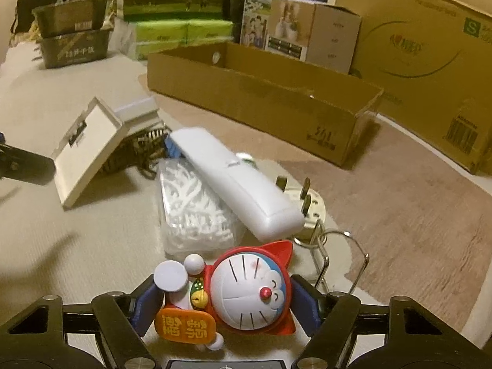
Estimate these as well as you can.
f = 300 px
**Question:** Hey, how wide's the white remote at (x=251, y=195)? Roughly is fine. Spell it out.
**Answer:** Thirty-three millimetres.

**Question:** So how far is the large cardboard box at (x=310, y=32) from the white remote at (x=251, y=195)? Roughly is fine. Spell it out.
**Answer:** Four hundred seventeen millimetres.

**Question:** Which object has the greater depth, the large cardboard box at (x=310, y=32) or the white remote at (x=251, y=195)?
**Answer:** The large cardboard box.

